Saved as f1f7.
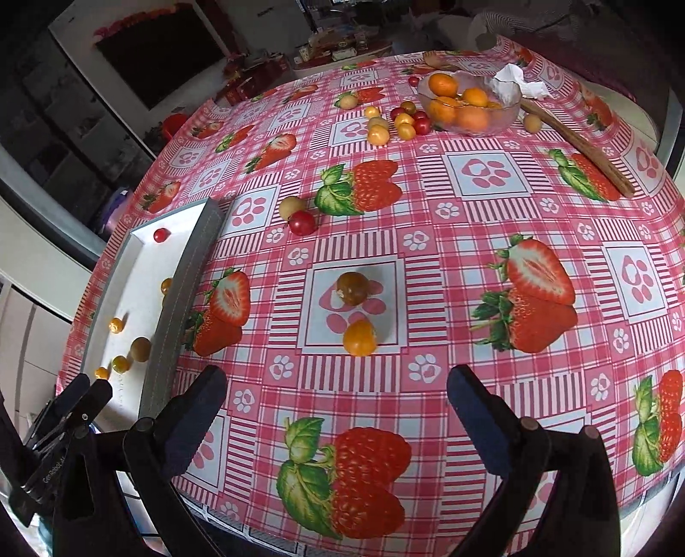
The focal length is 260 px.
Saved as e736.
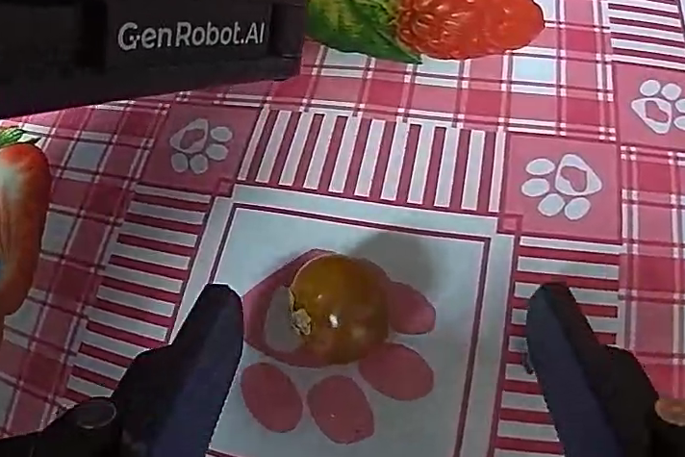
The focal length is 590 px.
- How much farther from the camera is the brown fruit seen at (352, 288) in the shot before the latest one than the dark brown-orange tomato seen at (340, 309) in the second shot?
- 2.2 in
